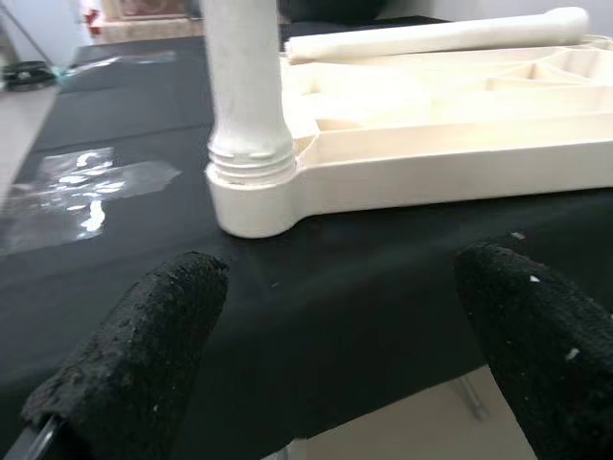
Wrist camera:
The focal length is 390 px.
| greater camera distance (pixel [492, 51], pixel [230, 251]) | Pixel [492, 51] |
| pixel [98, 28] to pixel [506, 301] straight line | 40.1 inches |
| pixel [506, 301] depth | 3.0 inches |
